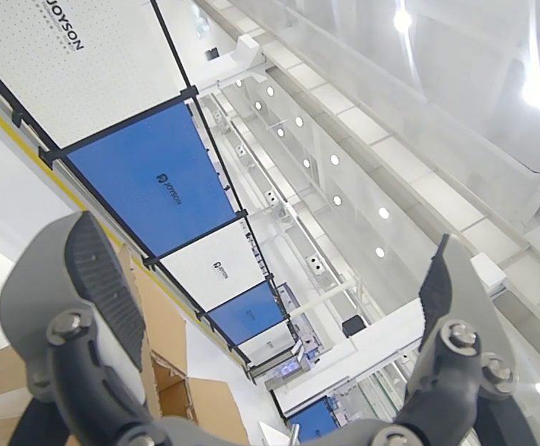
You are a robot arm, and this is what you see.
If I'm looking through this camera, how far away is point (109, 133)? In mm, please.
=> Somewhere near 2395 millimeters.
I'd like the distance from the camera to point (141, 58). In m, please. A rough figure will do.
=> Close to 2.20 meters.
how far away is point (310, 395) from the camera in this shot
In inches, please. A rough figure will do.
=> That's 206 inches.
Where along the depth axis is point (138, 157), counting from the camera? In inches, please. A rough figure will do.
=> 102 inches.
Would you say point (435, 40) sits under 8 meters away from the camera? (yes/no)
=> Yes.
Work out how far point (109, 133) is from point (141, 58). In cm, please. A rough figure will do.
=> Approximately 56 centimeters.
